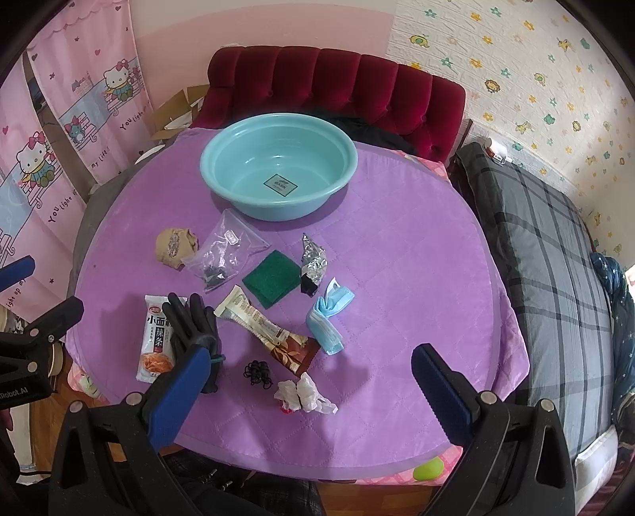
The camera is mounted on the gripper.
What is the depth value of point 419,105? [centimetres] Point 419,105 sits about 82.5 cm away.
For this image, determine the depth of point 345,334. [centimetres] The depth is 33.8 cm.
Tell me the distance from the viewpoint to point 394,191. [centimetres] 46.9 cm, roughly.
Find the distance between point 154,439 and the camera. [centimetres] It's about 5.5 cm away.
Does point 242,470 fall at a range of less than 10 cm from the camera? no
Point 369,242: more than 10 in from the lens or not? yes
